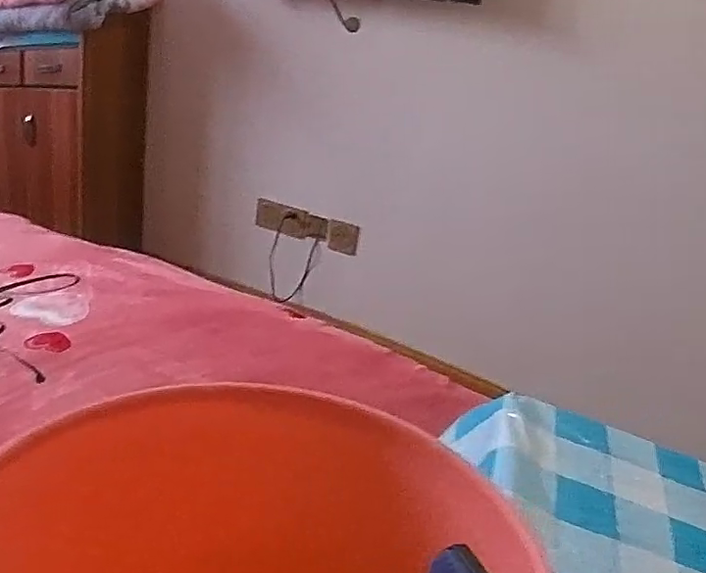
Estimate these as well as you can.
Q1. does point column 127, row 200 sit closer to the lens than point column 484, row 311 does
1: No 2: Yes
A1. 1

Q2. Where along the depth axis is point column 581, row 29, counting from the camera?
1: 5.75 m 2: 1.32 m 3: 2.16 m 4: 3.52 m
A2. 2

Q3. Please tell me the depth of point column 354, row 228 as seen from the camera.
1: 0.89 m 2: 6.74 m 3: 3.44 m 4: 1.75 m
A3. 4

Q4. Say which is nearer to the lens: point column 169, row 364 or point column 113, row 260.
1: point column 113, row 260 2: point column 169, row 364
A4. 2

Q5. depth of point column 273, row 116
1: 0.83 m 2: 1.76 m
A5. 2

